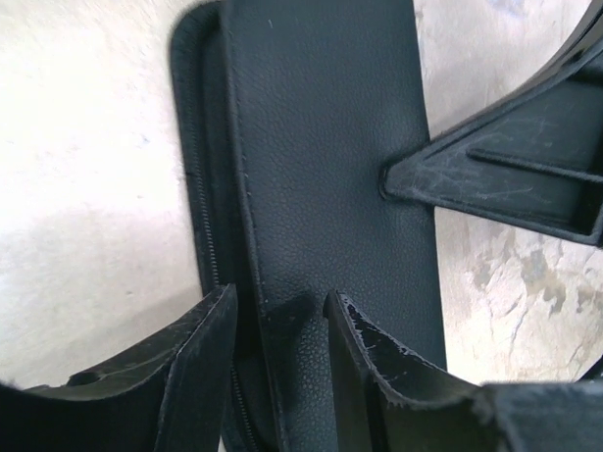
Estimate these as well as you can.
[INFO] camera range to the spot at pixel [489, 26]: 0.249 meters.
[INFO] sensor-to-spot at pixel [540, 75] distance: 0.158 meters.
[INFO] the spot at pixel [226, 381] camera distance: 0.126 meters.
